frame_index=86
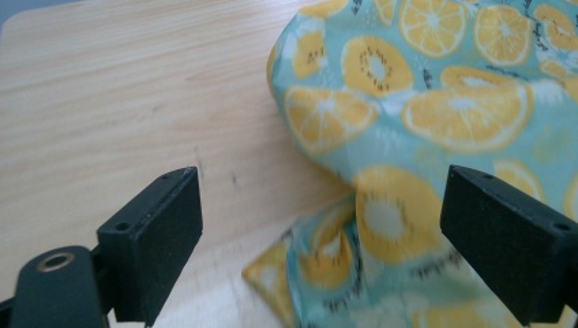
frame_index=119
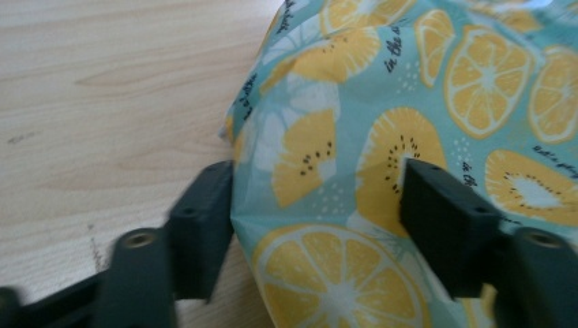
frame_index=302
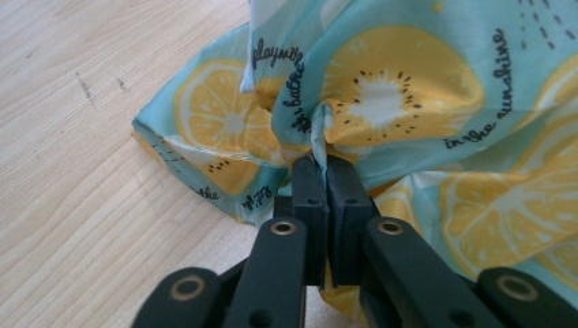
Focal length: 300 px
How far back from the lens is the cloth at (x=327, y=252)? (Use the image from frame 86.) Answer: 16.5 cm
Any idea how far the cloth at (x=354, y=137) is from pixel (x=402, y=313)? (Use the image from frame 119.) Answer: 5.2 cm
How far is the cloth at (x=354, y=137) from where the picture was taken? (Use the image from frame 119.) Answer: 9.1 cm
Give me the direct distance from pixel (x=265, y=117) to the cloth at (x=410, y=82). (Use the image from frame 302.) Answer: 6.1 cm
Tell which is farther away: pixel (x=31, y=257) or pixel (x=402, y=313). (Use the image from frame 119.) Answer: pixel (x=31, y=257)
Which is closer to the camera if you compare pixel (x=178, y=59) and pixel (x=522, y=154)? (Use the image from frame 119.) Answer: pixel (x=522, y=154)
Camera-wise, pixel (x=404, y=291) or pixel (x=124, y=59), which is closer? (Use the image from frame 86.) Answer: pixel (x=404, y=291)
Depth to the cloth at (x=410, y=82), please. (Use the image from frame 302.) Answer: 8.8 cm
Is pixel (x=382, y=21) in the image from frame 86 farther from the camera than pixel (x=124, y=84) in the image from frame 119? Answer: yes
